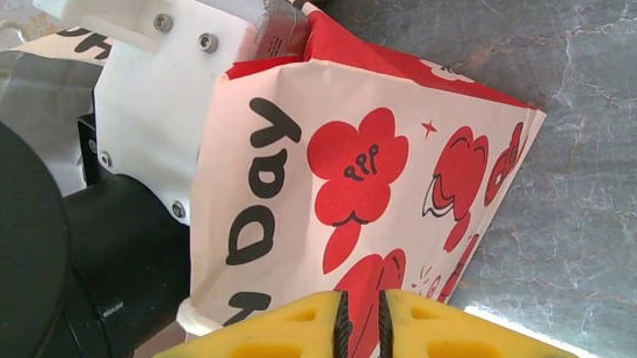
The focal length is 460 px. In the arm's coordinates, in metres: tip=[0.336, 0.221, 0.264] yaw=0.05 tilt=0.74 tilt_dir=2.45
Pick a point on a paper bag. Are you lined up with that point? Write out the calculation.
Paper bag: pixel (369, 179)
Spot straight below the gripper: (572, 198)
Gap right in the picture ≈ -0.030 m
Gap up in the picture ≈ 0.023 m
Picture right, in the arm's axes = (cos(yaw), sin(yaw)) = (cos(0.05), sin(0.05)) = (0.999, 0.050)
Picture up, in the arm's axes = (-sin(yaw), cos(yaw)) = (-0.050, 0.999)
Move = gap right × picture right + gap up × picture up = -0.030 × (0.999, 0.050) + 0.023 × (-0.050, 0.999) = (-0.031, 0.021) m
Target = tip + move = (0.336, 0.221) + (-0.031, 0.021) = (0.305, 0.242) m
Distance to move = √((-0.031)² + 0.021²) = 0.037 m
Lined up (within 0.02 m)? 0.037 ≥ 0.02, so no
